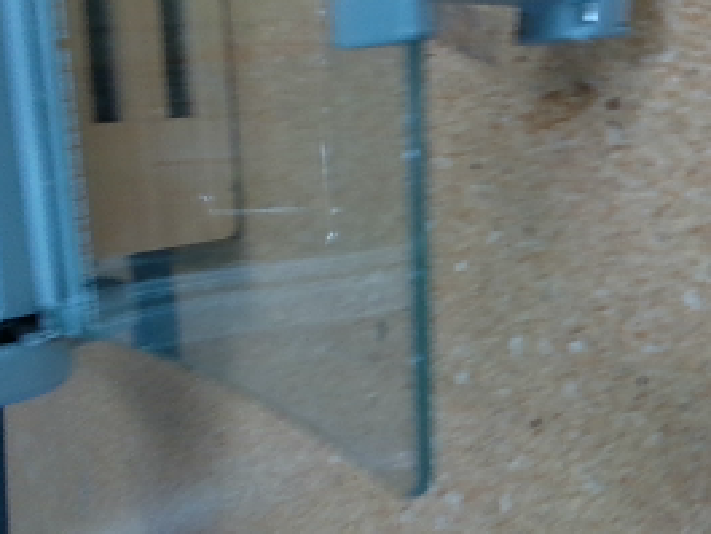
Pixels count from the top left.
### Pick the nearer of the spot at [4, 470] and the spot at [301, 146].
the spot at [301, 146]

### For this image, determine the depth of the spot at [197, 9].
278 millimetres

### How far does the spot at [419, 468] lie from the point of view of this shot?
134 millimetres

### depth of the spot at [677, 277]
158 millimetres

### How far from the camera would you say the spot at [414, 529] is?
247 millimetres

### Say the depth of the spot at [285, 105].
265 millimetres

